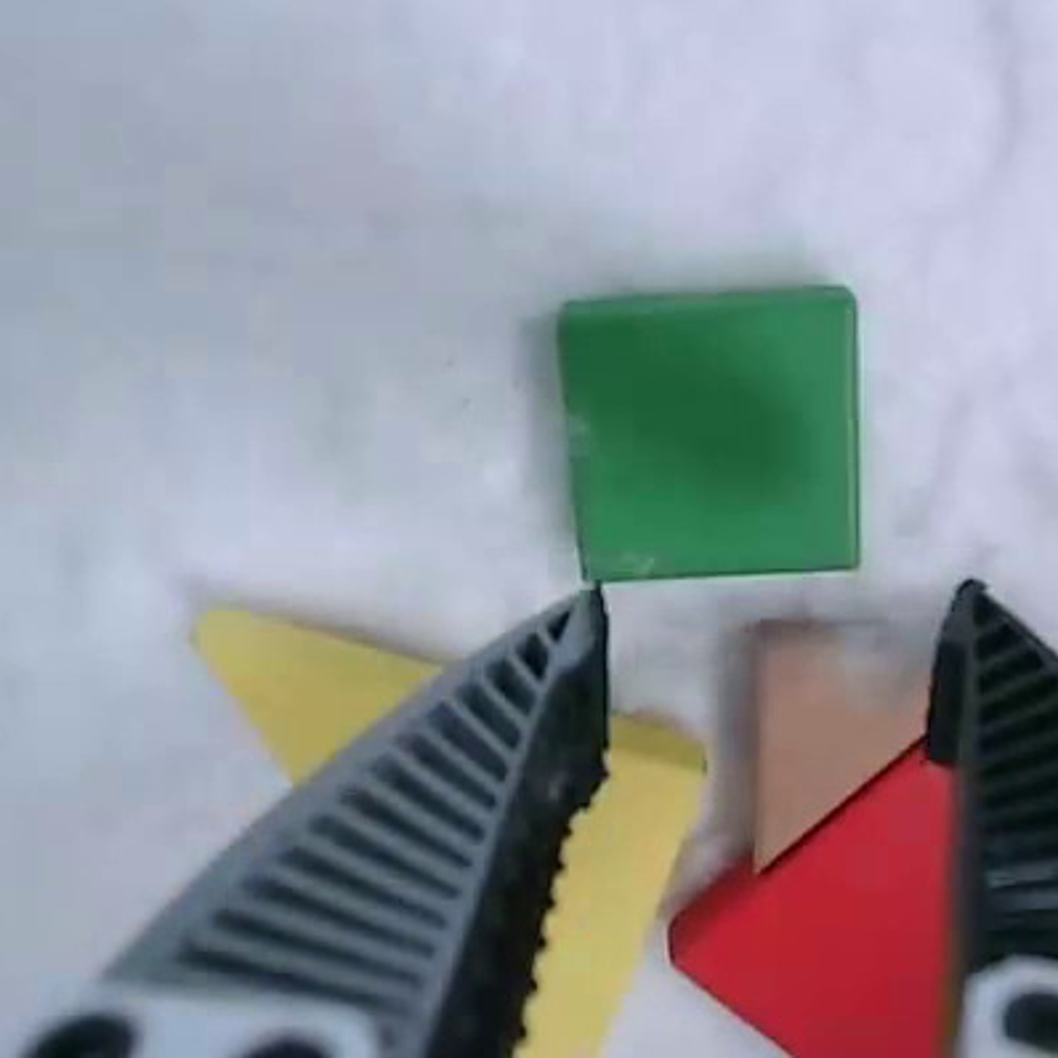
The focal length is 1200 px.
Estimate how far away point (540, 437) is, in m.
0.156
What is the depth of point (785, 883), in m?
0.168
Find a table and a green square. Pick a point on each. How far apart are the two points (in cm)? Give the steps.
Table: at (227, 51), depth ~ 14.1 cm
Green square: at (708, 437), depth ~ 14.8 cm
Offset in the image plane ~ 7.2 cm
Depth offset = 14.8 - 14.1 = 0.7 cm
Distance = sqrt(offset in the image plane**2 + depth offset**2) = sqrt(7.2**2 + 0.7**2) = 7.2 cm
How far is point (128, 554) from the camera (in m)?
0.160
